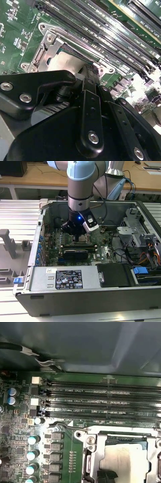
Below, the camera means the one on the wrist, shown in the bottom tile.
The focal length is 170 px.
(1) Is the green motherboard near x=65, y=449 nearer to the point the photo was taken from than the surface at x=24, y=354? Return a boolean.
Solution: False
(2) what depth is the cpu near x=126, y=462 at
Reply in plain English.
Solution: The estimated depth of the cpu near x=126, y=462 from the camera is 0.158 meters.
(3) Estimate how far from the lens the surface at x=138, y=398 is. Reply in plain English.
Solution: The distance from the camera to the surface at x=138, y=398 is 0.170 meters.
